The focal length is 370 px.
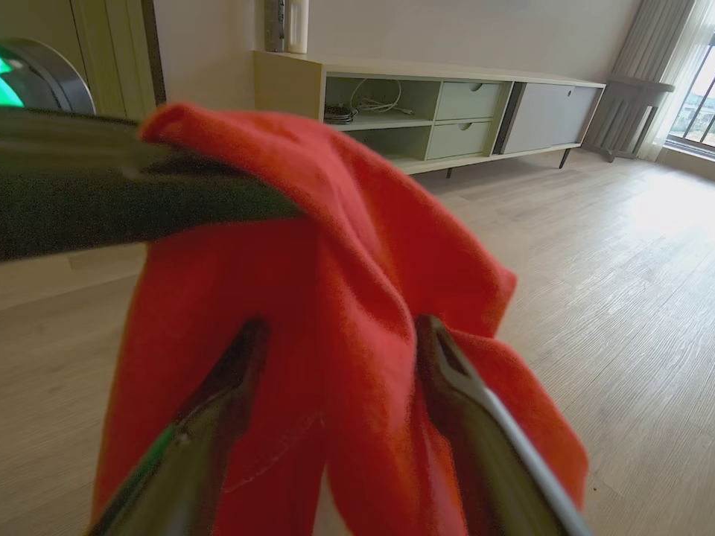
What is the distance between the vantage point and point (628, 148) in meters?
2.837

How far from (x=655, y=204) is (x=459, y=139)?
1273 millimetres

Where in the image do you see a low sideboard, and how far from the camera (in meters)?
[456, 112], 1.509 meters

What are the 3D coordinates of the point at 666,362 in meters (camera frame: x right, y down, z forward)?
(0.768, 0.237, 0.940)

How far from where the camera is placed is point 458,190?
71.92 inches

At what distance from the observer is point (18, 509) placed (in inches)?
18.69

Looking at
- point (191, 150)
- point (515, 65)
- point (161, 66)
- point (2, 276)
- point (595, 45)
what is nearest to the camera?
point (191, 150)

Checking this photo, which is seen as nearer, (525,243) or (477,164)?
(525,243)

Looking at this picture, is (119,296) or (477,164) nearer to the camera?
(119,296)

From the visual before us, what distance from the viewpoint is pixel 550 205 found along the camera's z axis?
1.812 m

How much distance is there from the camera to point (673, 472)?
2.225 ft

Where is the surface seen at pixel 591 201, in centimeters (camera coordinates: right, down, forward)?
(120.0, -34.1, 193.9)

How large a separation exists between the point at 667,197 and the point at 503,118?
48.69 inches

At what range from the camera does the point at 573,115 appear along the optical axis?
2063 mm

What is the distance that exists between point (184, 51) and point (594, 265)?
1.584m

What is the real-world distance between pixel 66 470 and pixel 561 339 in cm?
107.2

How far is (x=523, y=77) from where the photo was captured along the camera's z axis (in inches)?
63.22

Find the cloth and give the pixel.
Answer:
(338, 297)

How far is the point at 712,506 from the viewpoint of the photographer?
0.628m
